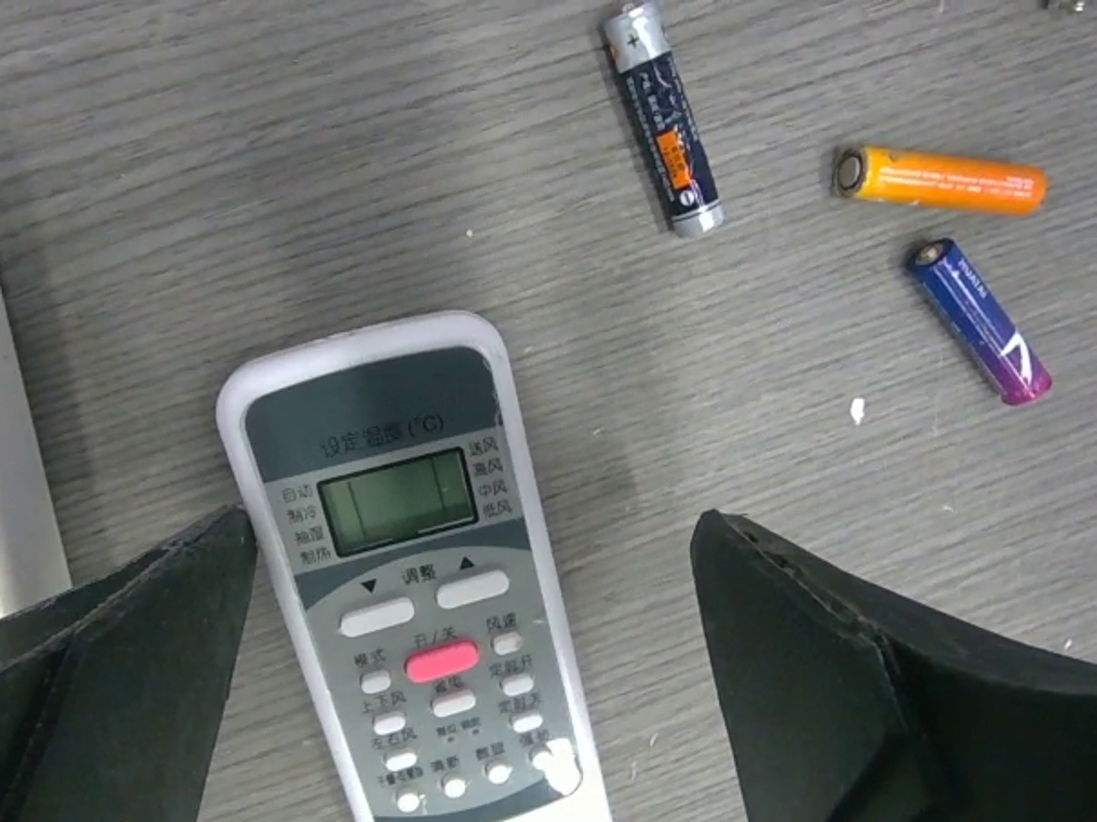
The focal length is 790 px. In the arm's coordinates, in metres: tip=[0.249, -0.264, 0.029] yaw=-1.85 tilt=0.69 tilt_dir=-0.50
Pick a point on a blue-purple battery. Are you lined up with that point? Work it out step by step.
Blue-purple battery: at (958, 291)
Going straight down, the gripper lands at: (482, 530)
Gap right in the image ≈ 0.102 m
Gap up in the image ≈ 0.046 m
Image right, in the arm's axes = (cos(yaw), sin(yaw)) = (cos(-1.85), sin(-1.85)) = (-0.276, -0.961)
Image up, in the arm's axes = (-sin(yaw), cos(yaw)) = (0.961, -0.276)
Move = gap right × image right + gap up × image up = 0.102 × (-0.276, -0.961) + 0.046 × (0.961, -0.276) = (0.016, -0.111) m
New position = tip + move = (0.249, -0.264) + (0.016, -0.111) = (0.265, -0.375) m
Length of the move = √(0.016² + (-0.111)²) = 0.112 m
Lined up (within 0.02 m)? 0.112 ≥ 0.02, so no
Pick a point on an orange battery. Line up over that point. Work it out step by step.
Orange battery: at (878, 173)
Going straight down, the gripper lands at: (482, 530)
Gap right in the image ≈ 0.079 m
Gap up in the image ≈ 0.068 m
Image right, in the arm's axes = (cos(yaw), sin(yaw)) = (cos(-1.85), sin(-1.85)) = (-0.276, -0.961)
Image up, in the arm's axes = (-sin(yaw), cos(yaw)) = (0.961, -0.276)
Move = gap right × image right + gap up × image up = 0.079 × (-0.276, -0.961) + 0.068 × (0.961, -0.276) = (0.044, -0.095) m
New position = tip + move = (0.249, -0.264) + (0.044, -0.095) = (0.293, -0.359) m
Length of the move = √(0.044² + (-0.095)²) = 0.105 m
Lined up already (within 0.02 m)? 0.105 ≥ 0.02, so no
